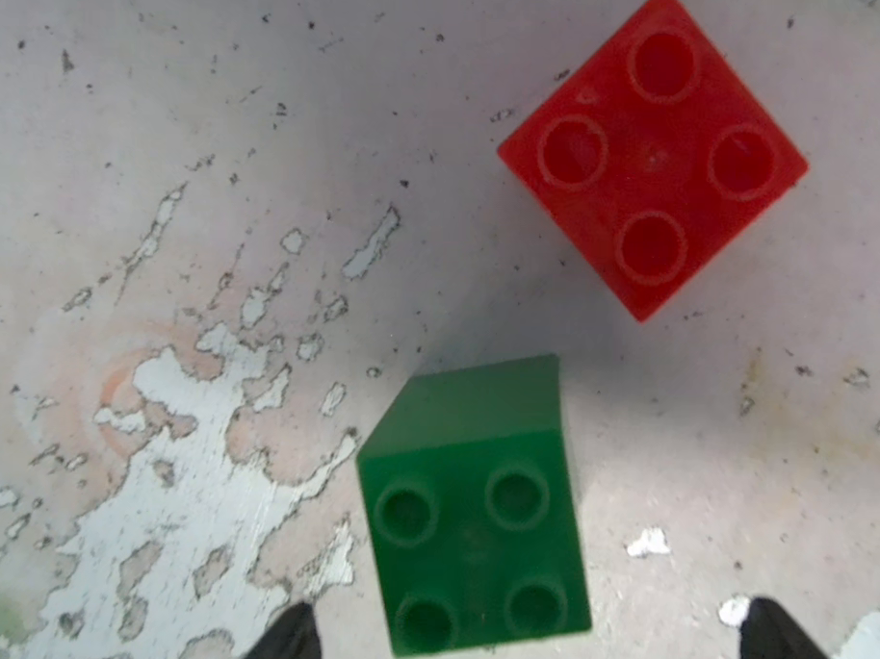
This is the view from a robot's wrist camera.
Direction in the image for moving the green brick seen at (464, 469) to the red square? Answer up or down.
up

Which side of the red square is the green brick seen at (464, 469) on in the image, left or right?
left

I need to know whether the red square is too wide for fingers that open to 1.6 centimeters. Is it?
yes

